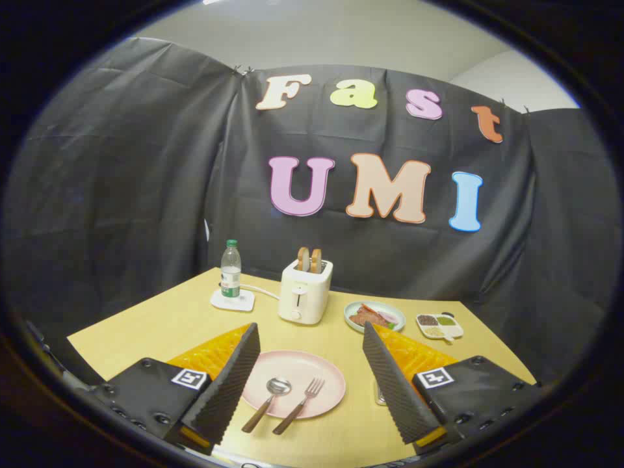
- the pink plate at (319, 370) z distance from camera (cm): 35.2
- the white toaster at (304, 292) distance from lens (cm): 52.2
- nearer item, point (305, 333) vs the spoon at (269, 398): spoon at (269, 398)
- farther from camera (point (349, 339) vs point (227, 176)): point (227, 176)
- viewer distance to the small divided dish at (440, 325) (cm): 54.7
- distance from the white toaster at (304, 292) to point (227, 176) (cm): 77.6
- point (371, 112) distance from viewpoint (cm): 87.0
